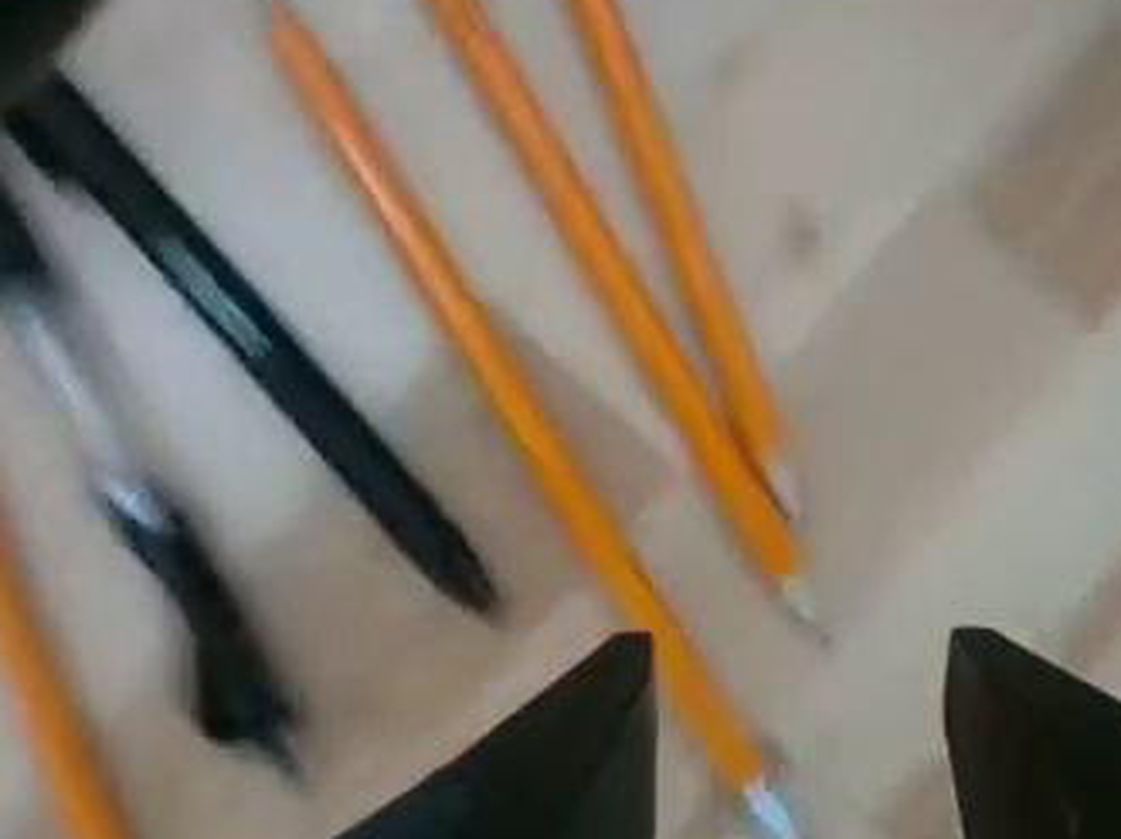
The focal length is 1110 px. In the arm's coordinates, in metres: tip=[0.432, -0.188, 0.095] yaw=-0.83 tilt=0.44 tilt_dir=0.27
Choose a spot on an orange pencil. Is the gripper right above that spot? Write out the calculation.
Orange pencil: pixel (701, 704)
Where the gripper would land: (666, 614)
Offset right in the picture ≈ 0.006 m
Offset up in the picture ≈ -0.016 m
Picture right, in the arm's axes = (cos(yaw), sin(yaw)) = (cos(-0.83), sin(-0.83)) = (0.675, -0.738)
Picture up, in the arm's axes = (-sin(yaw), cos(yaw)) = (0.738, 0.675)
Move = offset right × picture right + offset up × picture up = 0.006 × (0.675, -0.738) + (-0.016) × (0.738, 0.675) = (-0.008, -0.015) m
New position = tip + move = (0.432, -0.188) + (-0.008, -0.015) = (0.424, -0.203) m
Distance to move = √((-0.008)² + (-0.015)²) = 0.017 m
Lined up (within 0.02 m)? 0.017 < 0.02, so yes
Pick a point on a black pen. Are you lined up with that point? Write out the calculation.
Black pen: pixel (69, 140)
Where the gripper would land: (666, 614)
Offset right in the picture ≈ -0.100 m
Offset up in the picture ≈ 0.080 m
Picture right, in the arm's axes = (cos(yaw), sin(yaw)) = (cos(-0.83), sin(-0.83)) = (0.675, -0.738)
Picture up, in the arm's axes = (-sin(yaw), cos(yaw)) = (0.738, 0.675)
Move = offset right × picture right + offset up × picture up = -0.100 × (0.675, -0.738) + 0.080 × (0.738, 0.675) = (-0.008, 0.128) m
New position = tip + move = (0.432, -0.188) + (-0.008, 0.128) = (0.424, -0.060) m
Distance to move = √((-0.008)² + 0.128²) = 0.128 m
Lined up (within 0.02 m)? 0.128 ≥ 0.02, so no
